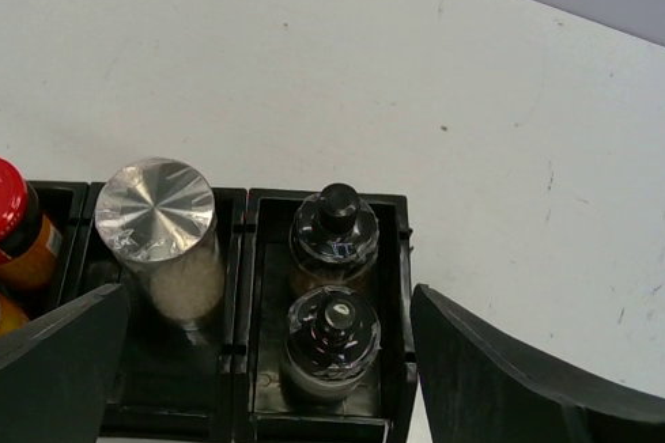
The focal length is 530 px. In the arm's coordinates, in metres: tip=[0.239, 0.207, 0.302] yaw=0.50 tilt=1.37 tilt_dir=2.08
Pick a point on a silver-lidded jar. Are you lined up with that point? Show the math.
Silver-lidded jar: pixel (155, 216)
Where the gripper would land if lowered straight down: (284, 425)
Offset right in the picture ≈ -0.073 m
Offset up in the picture ≈ 0.097 m
Picture right, in the arm's axes = (cos(yaw), sin(yaw)) = (cos(0.50), sin(0.50)) = (0.878, 0.479)
Picture up, in the arm's axes = (-sin(yaw), cos(yaw)) = (-0.479, 0.878)
Move = offset right × picture right + offset up × picture up = -0.073 × (0.878, 0.479) + 0.097 × (-0.479, 0.878) = (-0.111, 0.050) m
Target = tip + move = (0.239, 0.207) + (-0.111, 0.050) = (0.128, 0.257) m
Length of the move = √((-0.111)² + 0.050²) = 0.122 m
Lined up (within 0.02 m)? 0.122 ≥ 0.02, so no
